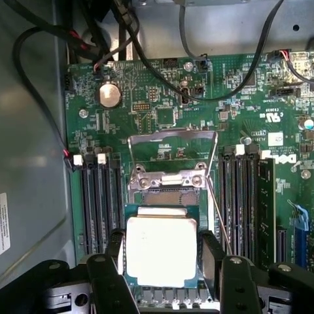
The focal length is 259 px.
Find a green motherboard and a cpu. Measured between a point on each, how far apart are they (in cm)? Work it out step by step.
Green motherboard: at (164, 116), depth ~ 22.8 cm
Cpu: at (161, 251), depth ~ 14.4 cm
Offset in the image plane ~ 9.0 cm
Depth offset = 22.8 - 14.4 = 8.4 cm
Straight-line distance = sqrt(offset in the image plane**2 + depth offset**2) = sqrt(9.0**2 + 8.4**2) = 12.3 cm
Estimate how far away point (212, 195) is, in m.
0.221
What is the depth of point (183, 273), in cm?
14.2
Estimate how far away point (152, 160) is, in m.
0.231
